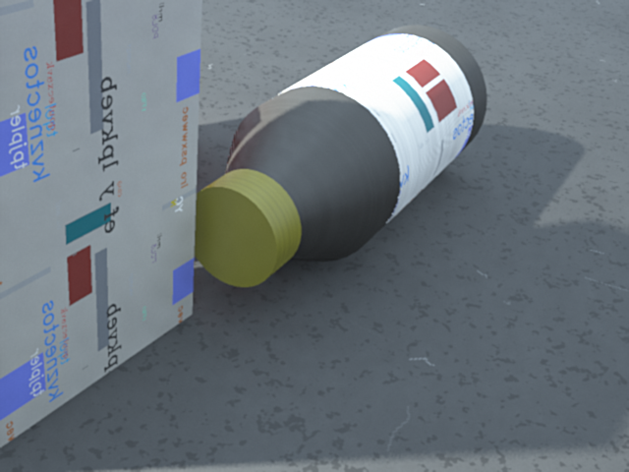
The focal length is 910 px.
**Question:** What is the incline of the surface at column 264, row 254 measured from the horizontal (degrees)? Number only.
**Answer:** 90

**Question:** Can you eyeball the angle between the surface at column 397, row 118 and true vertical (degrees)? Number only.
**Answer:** 47

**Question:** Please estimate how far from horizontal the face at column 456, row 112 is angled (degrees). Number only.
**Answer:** 68

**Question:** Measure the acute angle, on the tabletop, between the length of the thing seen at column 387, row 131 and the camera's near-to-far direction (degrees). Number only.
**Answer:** 25

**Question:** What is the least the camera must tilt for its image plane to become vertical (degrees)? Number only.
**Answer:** 31

